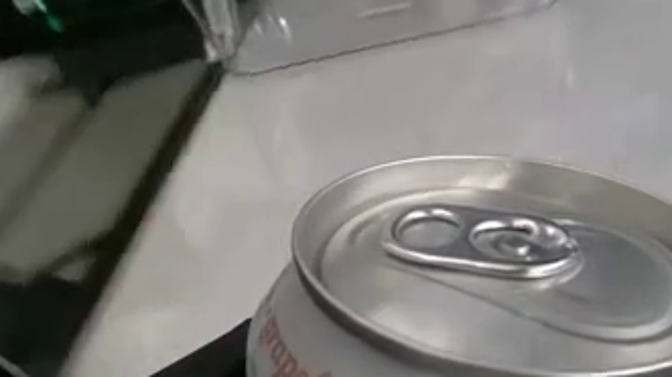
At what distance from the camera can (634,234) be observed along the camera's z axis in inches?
3.41

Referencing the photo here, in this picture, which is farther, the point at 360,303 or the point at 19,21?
the point at 19,21

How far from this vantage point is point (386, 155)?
34.9 centimetres

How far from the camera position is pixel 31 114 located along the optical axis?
1.837ft

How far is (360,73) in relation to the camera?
436mm

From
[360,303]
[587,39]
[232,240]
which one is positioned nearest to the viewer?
[360,303]

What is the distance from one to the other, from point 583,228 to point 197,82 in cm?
44.8

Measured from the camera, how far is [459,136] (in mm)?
342

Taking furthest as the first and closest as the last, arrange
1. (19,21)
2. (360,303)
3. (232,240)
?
(19,21)
(232,240)
(360,303)

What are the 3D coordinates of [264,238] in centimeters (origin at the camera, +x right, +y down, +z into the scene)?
(-3.3, 2.4, 32.5)

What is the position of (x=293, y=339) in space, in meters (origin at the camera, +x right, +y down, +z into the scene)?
(-0.005, 0.018, 0.077)

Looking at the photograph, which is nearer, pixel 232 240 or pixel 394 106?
pixel 232 240

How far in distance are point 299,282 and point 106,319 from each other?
256 mm

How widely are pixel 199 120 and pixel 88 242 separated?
4.62 inches

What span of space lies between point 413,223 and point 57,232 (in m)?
0.348

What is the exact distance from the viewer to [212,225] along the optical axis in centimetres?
34.8

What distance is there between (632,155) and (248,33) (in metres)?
0.292

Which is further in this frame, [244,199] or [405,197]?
[244,199]

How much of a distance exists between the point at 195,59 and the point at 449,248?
1.610 feet

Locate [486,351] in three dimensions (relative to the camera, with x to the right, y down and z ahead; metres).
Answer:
(0.016, 0.017, 0.068)

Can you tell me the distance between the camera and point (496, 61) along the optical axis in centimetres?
39.5

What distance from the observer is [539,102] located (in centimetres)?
34.6

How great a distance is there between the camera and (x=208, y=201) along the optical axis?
1.213 ft
